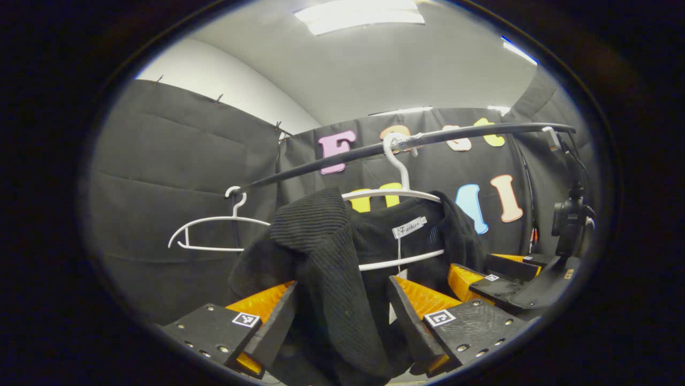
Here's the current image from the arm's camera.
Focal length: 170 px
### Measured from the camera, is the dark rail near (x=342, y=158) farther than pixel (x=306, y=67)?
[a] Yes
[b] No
b

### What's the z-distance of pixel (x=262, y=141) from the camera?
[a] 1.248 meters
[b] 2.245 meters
a

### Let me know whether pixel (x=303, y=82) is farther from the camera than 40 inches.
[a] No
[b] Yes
b

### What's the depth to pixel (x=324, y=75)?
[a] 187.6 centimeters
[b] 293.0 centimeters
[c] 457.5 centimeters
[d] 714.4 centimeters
a

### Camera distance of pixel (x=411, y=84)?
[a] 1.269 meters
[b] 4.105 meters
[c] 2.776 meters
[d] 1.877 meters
d

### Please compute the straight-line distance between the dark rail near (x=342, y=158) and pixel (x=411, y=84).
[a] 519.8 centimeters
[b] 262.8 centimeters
b

